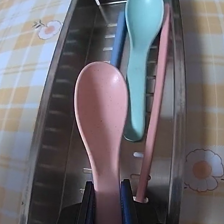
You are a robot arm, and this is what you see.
(1) depth of the pink spoon at [101, 122]
(in millimetres) Answer in JSON.
Solution: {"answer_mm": 140}
(2) How far does pixel [50, 195] lie from the point of view of this shot? (in millimetres) Answer in JSON.
Solution: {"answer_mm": 145}
(3) I want to know how far pixel [206, 177] is from the camera. (in millimetres) Answer in JSON.
Solution: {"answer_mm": 136}
(4) Find the depth of pixel [135, 8]. (in millimetres) Answer in JSON.
Solution: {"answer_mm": 191}
(5) Of pixel [144, 183] and pixel [5, 195], which sits deeper in the scene? Answer in JSON.
Solution: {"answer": "pixel [5, 195]"}
(6) quick check: pixel [15, 67] or the steel tray at [54, 100] closer to cam? Answer in JSON.
Solution: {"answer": "steel tray at [54, 100]"}
